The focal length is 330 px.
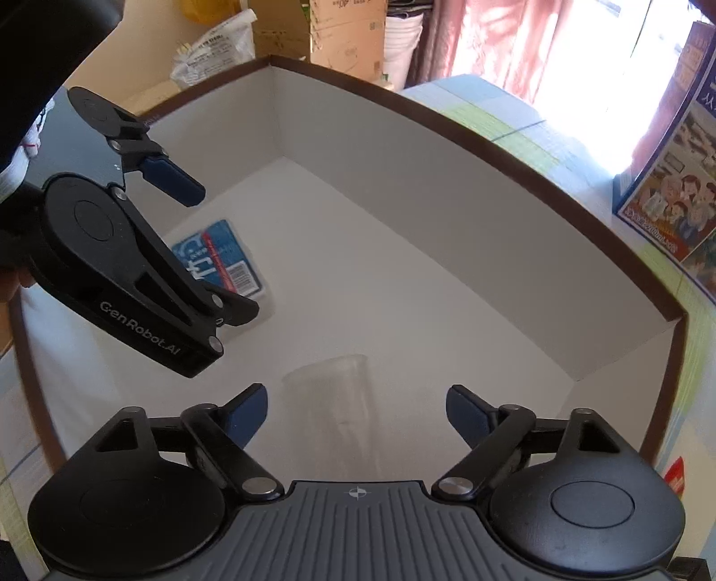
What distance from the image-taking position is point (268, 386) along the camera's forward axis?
0.646ft

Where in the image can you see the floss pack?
(224, 259)

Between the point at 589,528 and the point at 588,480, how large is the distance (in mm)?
15

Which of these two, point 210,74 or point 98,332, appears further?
point 210,74

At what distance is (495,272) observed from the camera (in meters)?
0.211

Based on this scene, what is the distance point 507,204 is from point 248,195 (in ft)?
0.700

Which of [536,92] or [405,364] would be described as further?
[536,92]

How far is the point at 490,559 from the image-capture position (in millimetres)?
37

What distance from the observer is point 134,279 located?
0.325 ft

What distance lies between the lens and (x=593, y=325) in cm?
16.7

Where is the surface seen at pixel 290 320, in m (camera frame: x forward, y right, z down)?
(0.217, -0.044, 0.007)

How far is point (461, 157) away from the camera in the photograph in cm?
17.5

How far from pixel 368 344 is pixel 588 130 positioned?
1.697 ft

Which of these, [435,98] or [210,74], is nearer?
[435,98]

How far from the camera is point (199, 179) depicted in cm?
27.8

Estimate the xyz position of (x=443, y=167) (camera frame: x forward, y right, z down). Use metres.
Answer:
(0.190, 0.054, -0.088)

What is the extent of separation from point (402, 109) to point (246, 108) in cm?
16.4

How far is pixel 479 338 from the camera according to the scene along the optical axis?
0.710 ft

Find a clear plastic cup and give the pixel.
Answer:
[334,402]
